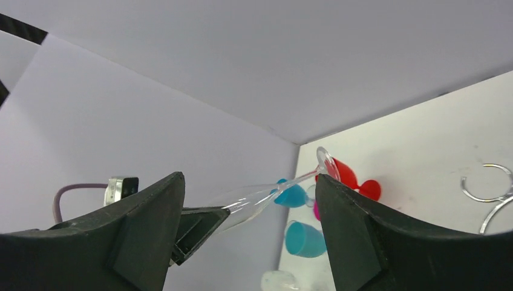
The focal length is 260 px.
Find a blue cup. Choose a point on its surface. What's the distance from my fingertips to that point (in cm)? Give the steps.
Where the fingertips would meet: at (249, 177), depth ≈ 14.9 cm
Blue cup: at (305, 244), depth ≈ 62.8 cm
Ahead = object depth - fingertip depth = 62.8 - 14.9 = 47.9 cm
Right of the fingertips ≈ 12.4 cm
Down from the fingertips ≈ 21.9 cm
Total distance = sqrt(ahead^2 + right^2 + down^2) = sqrt(47.9^2 + 12.4^2 + 21.9^2) = 54.1 cm
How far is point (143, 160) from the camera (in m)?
0.811
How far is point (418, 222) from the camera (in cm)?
8.0
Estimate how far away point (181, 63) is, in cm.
77.5
